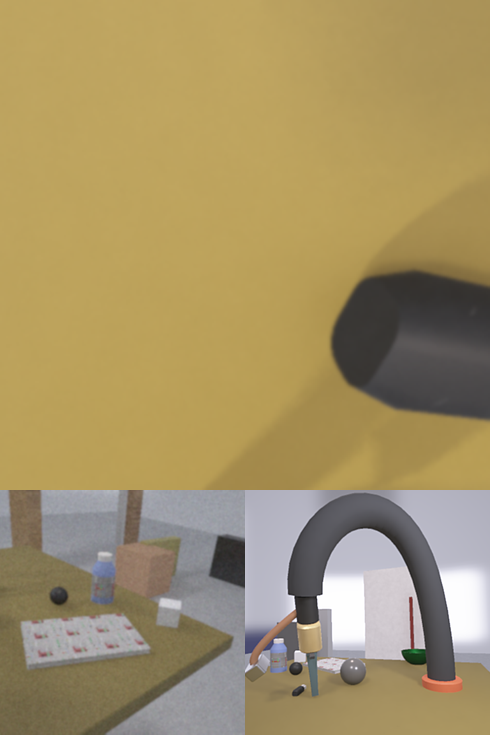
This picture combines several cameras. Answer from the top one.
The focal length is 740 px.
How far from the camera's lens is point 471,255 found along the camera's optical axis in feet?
0.30

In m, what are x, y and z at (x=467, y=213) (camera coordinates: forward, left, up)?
(0.088, -0.026, 0.004)

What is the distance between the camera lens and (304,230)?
83 mm

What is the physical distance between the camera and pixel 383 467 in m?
0.11

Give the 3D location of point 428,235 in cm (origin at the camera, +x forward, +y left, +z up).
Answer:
(8.9, -2.2, 0.1)

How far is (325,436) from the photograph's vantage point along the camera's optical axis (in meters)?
0.10

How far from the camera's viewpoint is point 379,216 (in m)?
0.09

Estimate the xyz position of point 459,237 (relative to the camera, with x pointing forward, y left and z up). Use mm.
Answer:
(90, -26, 1)

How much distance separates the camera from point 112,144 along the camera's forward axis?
71 mm

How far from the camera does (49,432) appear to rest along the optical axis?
0.09 meters

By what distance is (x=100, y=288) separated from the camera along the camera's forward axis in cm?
8.0

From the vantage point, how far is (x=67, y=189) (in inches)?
2.83
